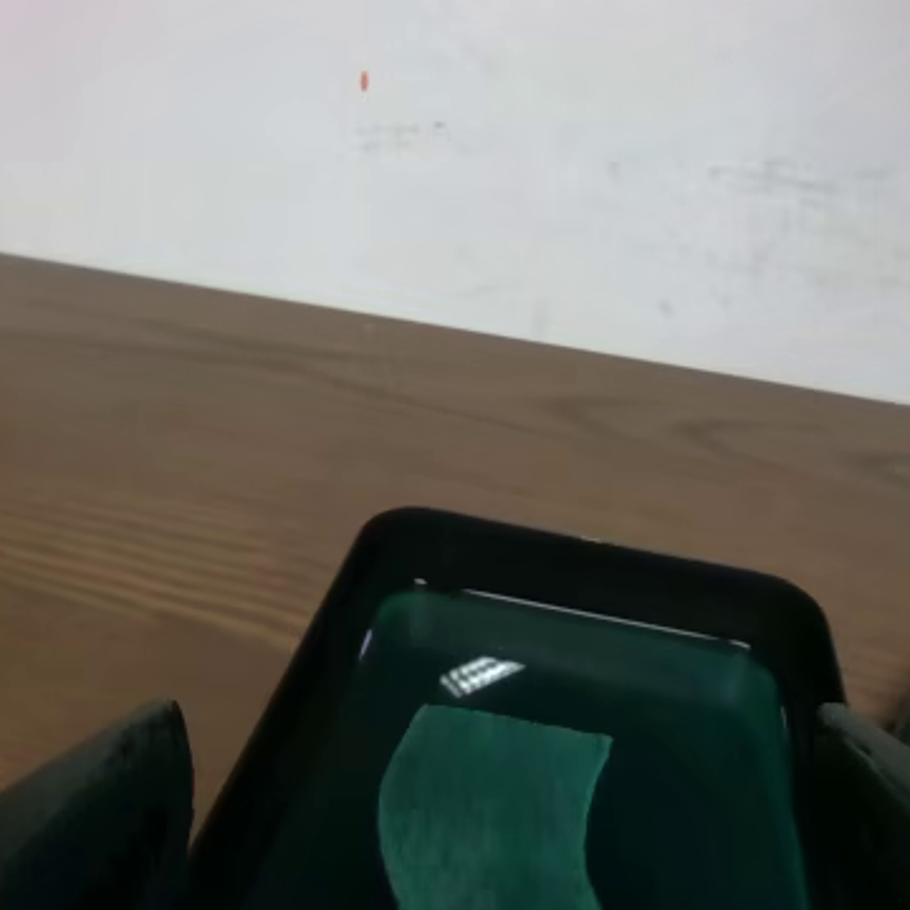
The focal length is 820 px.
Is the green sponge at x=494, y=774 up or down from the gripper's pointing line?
It's down in the gripper's frame.

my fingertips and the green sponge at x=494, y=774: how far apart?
Around 18.3 centimetres to the green sponge at x=494, y=774.

